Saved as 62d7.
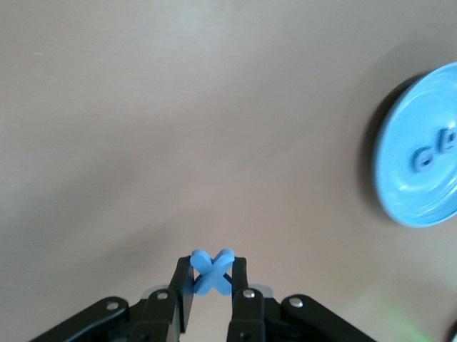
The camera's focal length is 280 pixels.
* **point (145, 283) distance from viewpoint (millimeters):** 282
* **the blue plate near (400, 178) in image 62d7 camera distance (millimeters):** 341
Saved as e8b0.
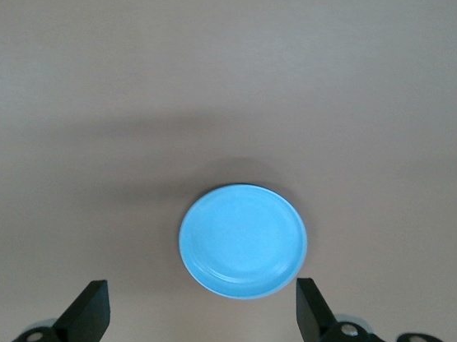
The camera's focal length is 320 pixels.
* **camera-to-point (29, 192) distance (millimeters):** 513
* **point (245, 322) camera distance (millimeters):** 565
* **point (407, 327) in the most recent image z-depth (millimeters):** 558
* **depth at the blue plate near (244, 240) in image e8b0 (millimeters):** 519
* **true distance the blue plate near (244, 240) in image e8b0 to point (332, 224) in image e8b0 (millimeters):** 144
